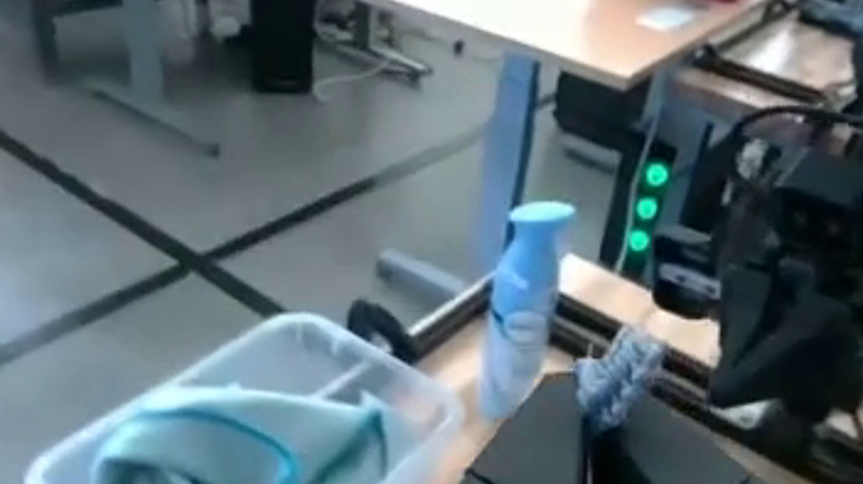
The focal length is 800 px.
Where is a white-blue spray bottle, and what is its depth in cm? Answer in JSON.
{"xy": [532, 256], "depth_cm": 69.8}
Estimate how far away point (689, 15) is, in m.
2.019
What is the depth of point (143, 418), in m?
0.531
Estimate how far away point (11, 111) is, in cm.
309.7
